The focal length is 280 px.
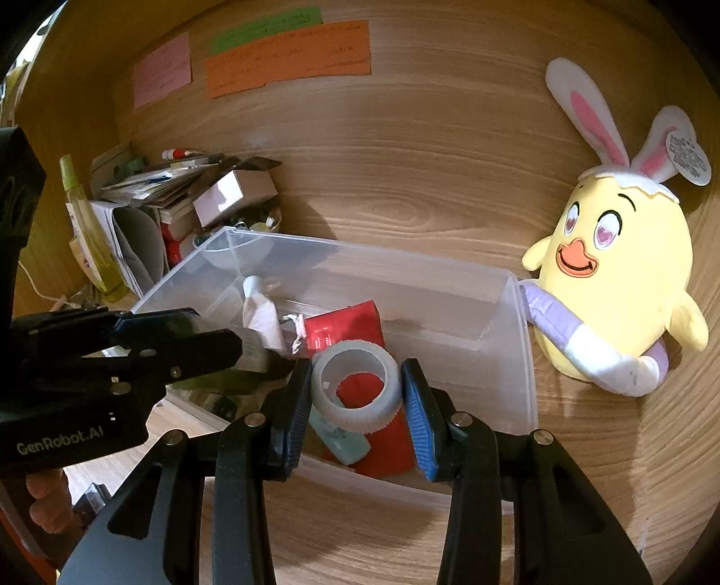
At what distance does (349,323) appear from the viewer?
0.205 metres

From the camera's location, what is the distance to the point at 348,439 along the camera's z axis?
150 millimetres

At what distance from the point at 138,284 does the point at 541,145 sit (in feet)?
1.504

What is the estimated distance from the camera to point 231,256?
25.1 centimetres

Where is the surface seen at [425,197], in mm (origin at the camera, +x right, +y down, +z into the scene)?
(75, -106, 273)

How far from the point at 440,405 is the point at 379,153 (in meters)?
0.252

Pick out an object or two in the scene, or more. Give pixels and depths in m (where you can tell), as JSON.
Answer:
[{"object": "tape roll", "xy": [358, 387], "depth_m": 0.176}, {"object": "red packet", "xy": [347, 333]}]

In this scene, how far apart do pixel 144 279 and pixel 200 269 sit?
124mm

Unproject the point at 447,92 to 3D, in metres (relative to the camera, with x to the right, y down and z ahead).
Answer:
(0.087, -0.191, 0.196)

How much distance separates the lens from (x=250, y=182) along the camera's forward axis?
0.881 feet

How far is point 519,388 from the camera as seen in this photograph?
122 mm

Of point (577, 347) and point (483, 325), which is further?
point (483, 325)

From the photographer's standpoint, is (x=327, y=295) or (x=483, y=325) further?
(x=327, y=295)

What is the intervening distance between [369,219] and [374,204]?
0.020 metres

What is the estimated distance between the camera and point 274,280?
262 mm

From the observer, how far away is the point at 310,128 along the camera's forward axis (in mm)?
258

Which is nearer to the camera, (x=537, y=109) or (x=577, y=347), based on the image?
(x=577, y=347)

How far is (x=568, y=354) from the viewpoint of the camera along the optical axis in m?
0.136
